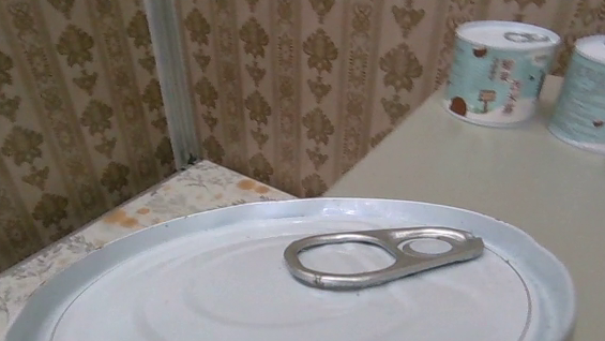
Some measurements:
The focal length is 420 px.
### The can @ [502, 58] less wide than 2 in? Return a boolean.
false

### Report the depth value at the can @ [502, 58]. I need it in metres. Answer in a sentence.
Relative to the camera, the can @ [502, 58] sits at a depth of 0.301 m.

